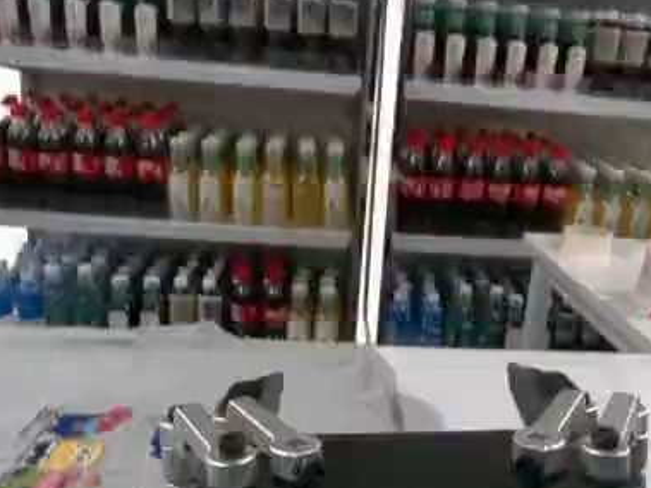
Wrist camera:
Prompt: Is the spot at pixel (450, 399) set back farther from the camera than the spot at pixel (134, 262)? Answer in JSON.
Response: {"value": false}

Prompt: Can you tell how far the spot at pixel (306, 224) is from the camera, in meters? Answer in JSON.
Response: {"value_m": 1.38}

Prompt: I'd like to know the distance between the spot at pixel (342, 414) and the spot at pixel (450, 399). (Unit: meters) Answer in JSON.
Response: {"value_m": 0.11}

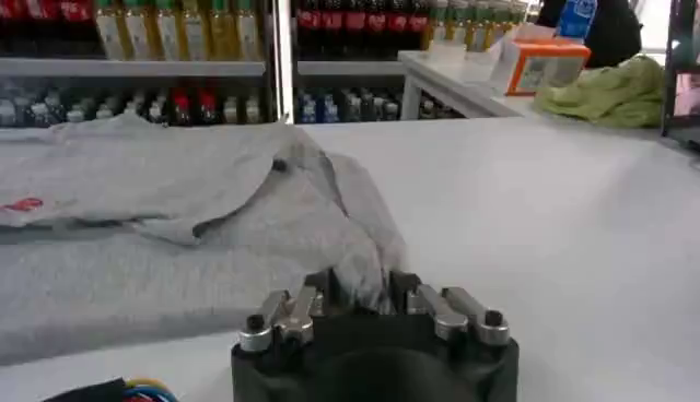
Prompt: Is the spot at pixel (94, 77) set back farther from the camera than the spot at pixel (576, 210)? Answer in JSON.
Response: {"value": true}

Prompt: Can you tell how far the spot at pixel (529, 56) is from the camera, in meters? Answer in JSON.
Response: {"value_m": 0.62}

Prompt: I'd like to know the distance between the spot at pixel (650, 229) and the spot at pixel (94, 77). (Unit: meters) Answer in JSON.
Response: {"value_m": 1.30}

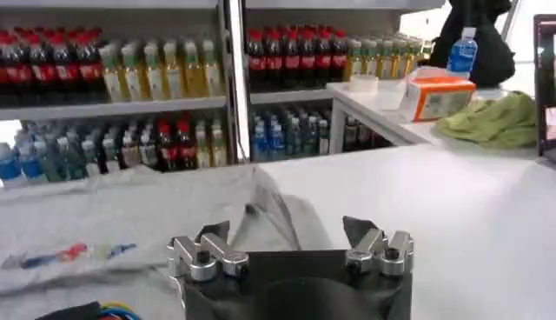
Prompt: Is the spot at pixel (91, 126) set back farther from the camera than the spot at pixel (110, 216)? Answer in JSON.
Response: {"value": true}

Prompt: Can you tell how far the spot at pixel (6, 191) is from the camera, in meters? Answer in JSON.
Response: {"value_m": 0.41}

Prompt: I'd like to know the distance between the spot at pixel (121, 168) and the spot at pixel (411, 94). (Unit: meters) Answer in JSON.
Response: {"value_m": 1.11}

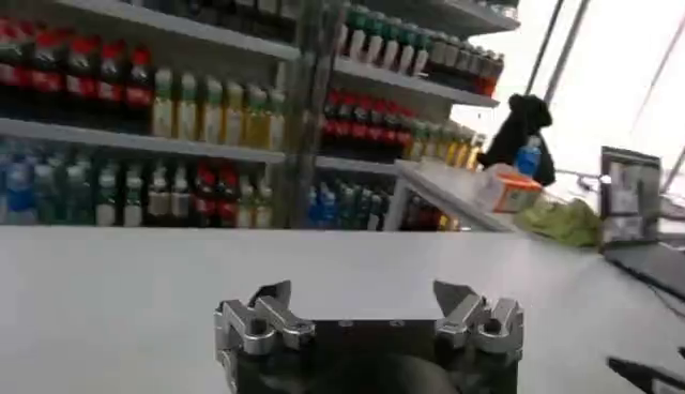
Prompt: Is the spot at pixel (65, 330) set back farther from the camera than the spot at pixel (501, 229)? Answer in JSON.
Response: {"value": false}

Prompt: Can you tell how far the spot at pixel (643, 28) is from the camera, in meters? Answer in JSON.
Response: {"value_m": 2.61}

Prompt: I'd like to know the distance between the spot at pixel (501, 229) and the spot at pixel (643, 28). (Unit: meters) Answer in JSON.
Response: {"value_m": 2.86}

